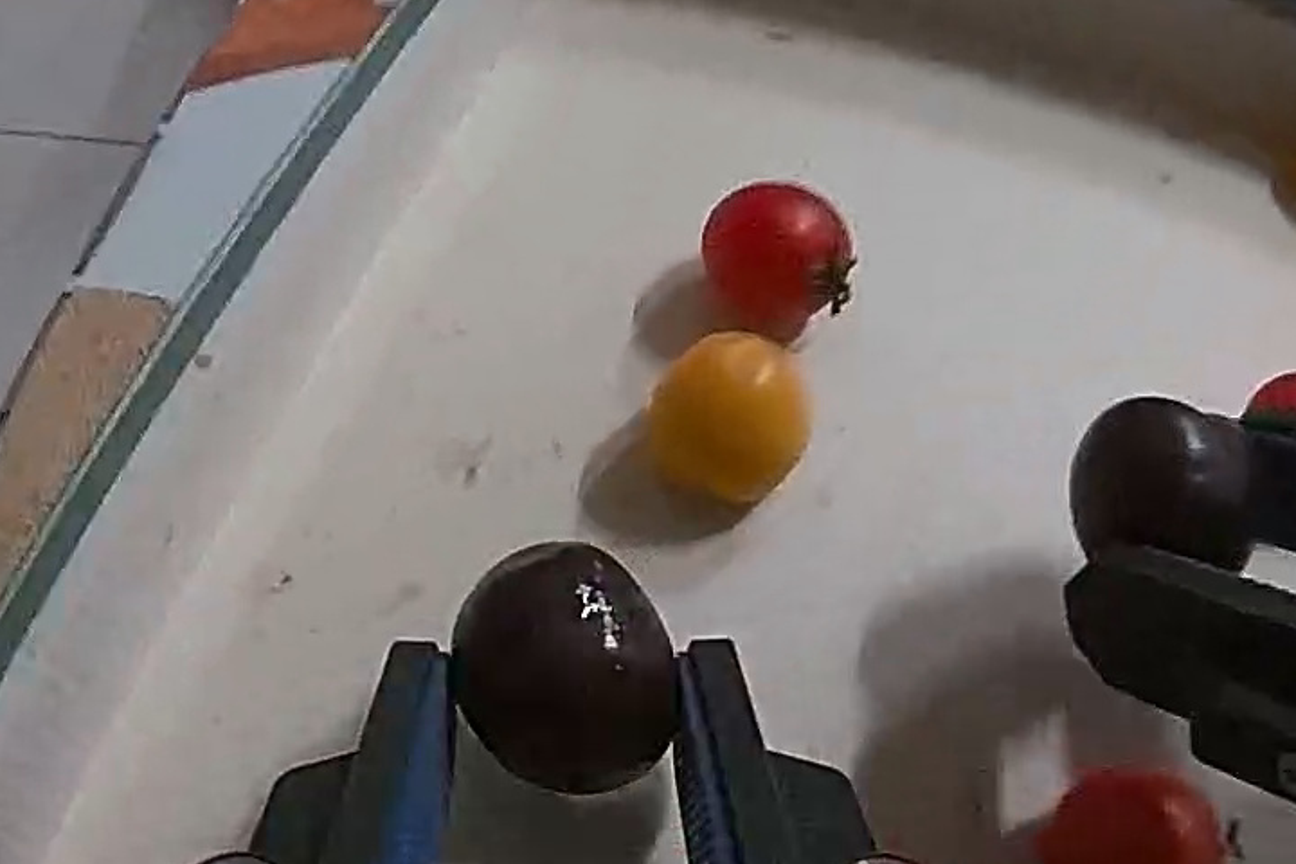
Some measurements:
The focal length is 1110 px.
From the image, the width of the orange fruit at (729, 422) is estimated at 0.021 m.
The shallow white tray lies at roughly 0.196 m from the camera.
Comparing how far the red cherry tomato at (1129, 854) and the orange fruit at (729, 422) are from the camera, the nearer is the red cherry tomato.
